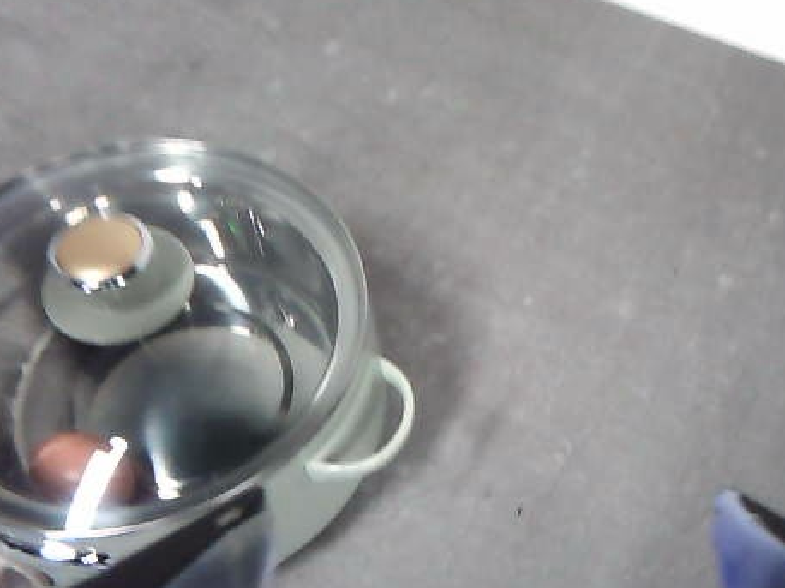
Answer with one object name: which is closer to the gripper's fingertips, the pot seen at <347, 453> or the lid seen at <261, 276>? The pot.
Given that the reddish-brown egg seen at <79, 465> won't move, must the lid seen at <261, 276> go left or right to reach it? Left.
can you tell me if the reddish-brown egg seen at <79, 465> is down or up from the lid seen at <261, 276> in the picture? Down.
